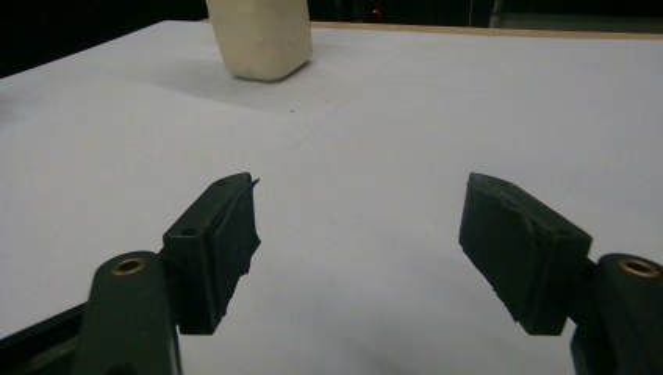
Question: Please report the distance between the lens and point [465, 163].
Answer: 0.215m

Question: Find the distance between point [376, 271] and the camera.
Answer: 0.162m

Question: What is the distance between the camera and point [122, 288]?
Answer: 0.061m

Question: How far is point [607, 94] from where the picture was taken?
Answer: 0.257m

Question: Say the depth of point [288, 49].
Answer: 0.336m

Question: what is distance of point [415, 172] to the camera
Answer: 0.214m

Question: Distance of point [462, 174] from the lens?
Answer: 0.207m

